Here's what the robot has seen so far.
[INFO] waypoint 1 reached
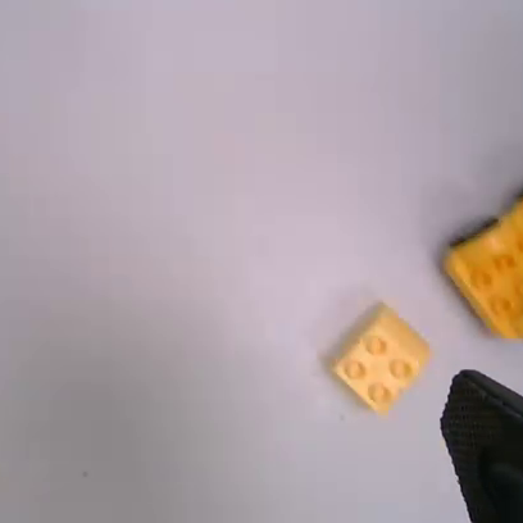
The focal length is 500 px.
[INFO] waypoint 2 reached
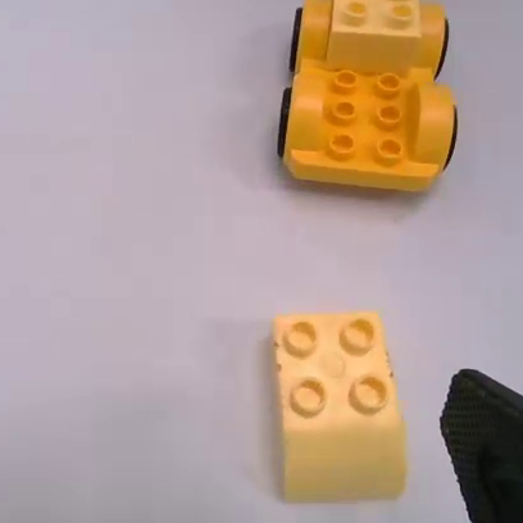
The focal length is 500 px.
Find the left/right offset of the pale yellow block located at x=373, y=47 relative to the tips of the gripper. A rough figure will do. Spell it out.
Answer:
Six centimetres to the right.
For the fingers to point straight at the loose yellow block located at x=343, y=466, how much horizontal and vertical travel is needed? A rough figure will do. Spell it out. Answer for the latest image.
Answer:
Four centimetres to the right / four centimetres down.
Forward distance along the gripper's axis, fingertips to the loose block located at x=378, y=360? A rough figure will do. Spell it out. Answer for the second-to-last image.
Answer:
Twelve centimetres.
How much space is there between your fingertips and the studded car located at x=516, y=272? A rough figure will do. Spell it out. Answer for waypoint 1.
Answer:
Twenty-three centimetres.
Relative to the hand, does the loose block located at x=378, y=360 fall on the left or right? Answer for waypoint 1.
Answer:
Right.
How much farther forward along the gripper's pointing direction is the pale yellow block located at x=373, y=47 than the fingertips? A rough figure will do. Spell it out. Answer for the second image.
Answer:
Thirteen centimetres.
